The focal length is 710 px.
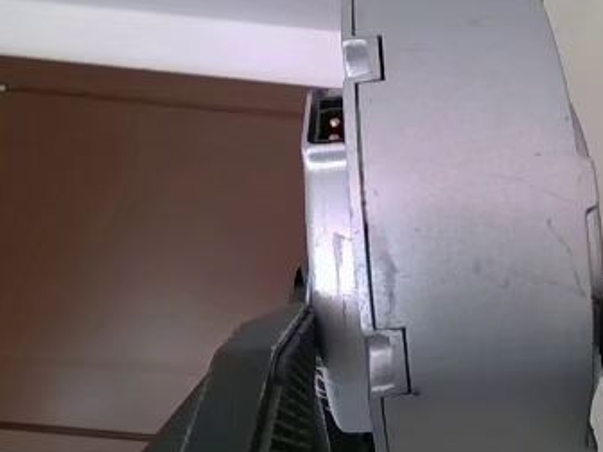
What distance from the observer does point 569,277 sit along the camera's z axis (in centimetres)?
8.3

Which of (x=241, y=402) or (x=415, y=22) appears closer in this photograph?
(x=241, y=402)

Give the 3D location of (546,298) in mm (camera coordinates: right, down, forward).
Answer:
(30, 9, 83)

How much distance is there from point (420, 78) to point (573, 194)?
0.085 ft

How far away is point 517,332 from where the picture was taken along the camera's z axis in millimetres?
83

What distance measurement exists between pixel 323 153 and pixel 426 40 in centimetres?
2.2

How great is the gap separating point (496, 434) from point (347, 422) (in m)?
0.020

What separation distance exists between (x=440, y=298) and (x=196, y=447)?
3.3cm

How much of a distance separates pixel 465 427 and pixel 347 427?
0.017 metres

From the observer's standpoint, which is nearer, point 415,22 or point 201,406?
point 201,406

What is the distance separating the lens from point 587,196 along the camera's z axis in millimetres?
85

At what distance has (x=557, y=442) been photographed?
0.087m

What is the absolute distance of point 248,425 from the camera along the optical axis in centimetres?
7.0

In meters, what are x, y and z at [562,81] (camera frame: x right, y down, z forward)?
(0.035, -0.020, 0.093)

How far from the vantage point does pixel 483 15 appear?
0.103 m

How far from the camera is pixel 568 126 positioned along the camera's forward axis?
0.292ft

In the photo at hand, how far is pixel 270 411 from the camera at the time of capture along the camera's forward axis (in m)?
0.073

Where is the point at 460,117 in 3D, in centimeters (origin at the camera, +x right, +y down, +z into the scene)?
(2.1, -1.4, 9.1)

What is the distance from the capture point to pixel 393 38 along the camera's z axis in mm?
101

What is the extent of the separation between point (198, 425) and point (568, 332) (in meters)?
0.044
